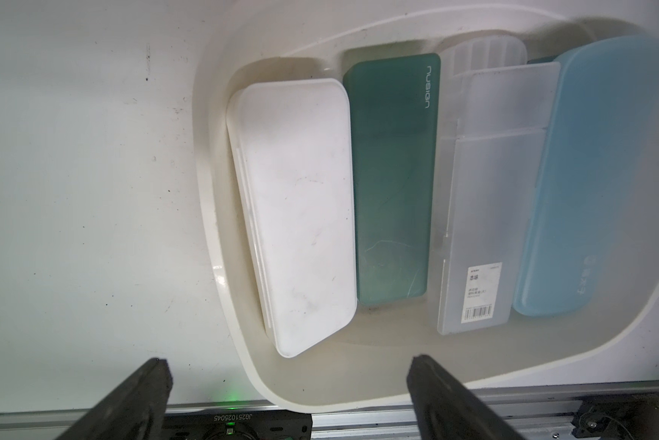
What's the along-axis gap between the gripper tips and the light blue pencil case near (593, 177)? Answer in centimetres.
roughly 14.0 cm

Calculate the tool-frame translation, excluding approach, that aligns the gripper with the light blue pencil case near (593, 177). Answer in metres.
right: 0.248 m; up: 0.026 m

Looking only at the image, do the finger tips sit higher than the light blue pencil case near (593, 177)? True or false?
false

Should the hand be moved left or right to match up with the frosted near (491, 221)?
right

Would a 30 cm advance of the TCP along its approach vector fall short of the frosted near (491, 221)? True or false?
false

